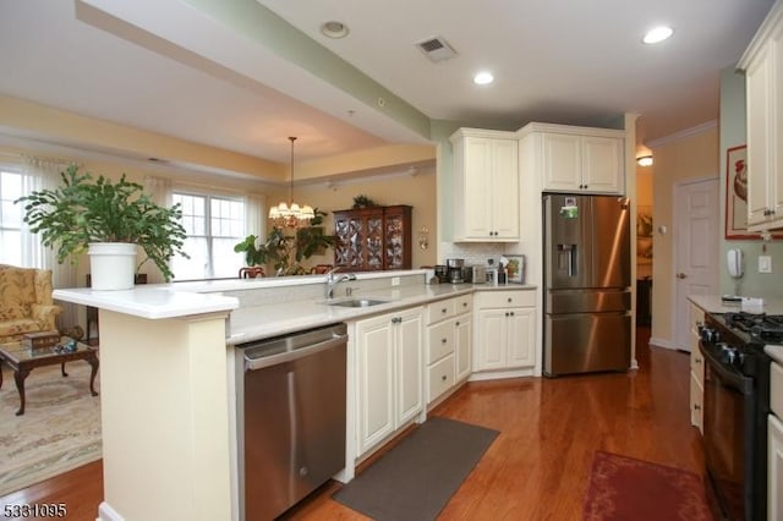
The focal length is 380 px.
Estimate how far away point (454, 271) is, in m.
4.031
